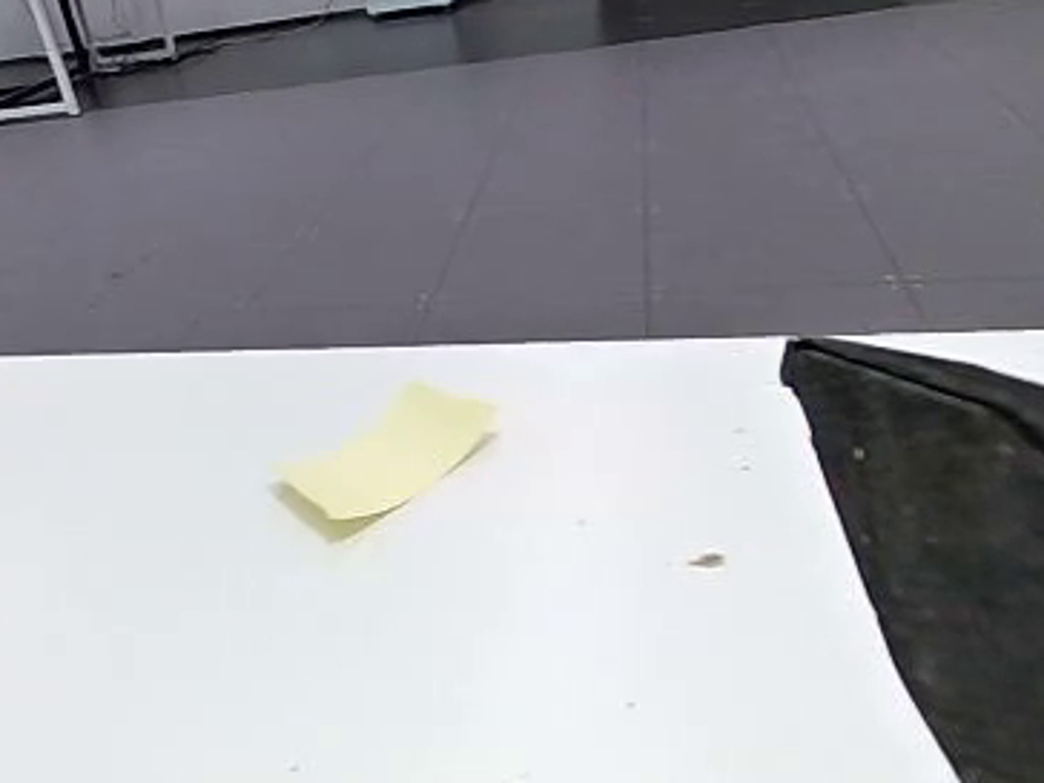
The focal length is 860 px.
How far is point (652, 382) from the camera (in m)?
0.363
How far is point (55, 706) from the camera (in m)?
0.279
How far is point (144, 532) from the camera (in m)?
0.346
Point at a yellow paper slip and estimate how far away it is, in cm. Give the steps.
Location: (382, 451)
Endpoints: (314, 506), (474, 399)
Size in pixels = sqrt((474 - 314)^2 + (506 - 399)^2) = 192 px
True size: about 8.4 cm
Depth = focal length * true size / size in pixels = 860 * 8.4 / 192 = 37.6 cm
